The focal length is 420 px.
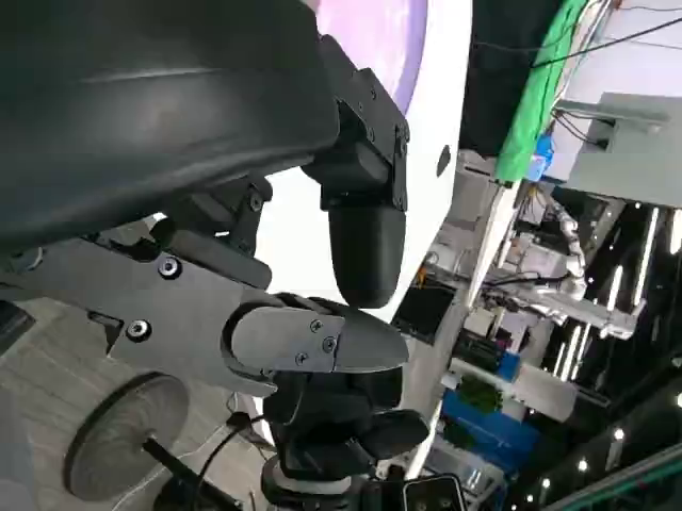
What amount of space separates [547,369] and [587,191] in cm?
396.3

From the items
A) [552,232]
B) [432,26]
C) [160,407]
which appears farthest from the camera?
[552,232]

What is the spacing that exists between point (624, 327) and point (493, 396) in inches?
104.07

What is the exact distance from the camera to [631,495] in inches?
142.79

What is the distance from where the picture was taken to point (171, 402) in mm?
1236

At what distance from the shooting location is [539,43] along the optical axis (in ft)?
2.611

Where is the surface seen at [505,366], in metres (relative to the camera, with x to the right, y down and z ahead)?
(1.761, 1.221, 4.637)

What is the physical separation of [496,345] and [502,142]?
4.136 meters

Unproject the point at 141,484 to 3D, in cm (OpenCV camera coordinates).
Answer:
(-61.9, 69.0, 125.0)

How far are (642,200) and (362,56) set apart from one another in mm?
1260

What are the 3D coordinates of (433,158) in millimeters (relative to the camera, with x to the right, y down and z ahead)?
(132, -152, 643)

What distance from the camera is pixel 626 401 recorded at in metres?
4.109

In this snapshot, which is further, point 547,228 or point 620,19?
point 547,228

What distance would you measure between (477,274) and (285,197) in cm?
118.6

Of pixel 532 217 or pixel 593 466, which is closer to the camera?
pixel 532 217

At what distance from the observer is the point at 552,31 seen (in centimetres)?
77.9

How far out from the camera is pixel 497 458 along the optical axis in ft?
15.393

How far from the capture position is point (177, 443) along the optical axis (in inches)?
52.82

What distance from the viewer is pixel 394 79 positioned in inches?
16.14

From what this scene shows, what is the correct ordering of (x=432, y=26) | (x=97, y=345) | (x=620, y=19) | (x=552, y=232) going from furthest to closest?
(x=552, y=232) > (x=620, y=19) > (x=97, y=345) > (x=432, y=26)

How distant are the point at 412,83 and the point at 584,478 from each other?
17.233 ft

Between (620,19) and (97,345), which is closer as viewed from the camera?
(97,345)

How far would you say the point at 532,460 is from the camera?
4.568 metres
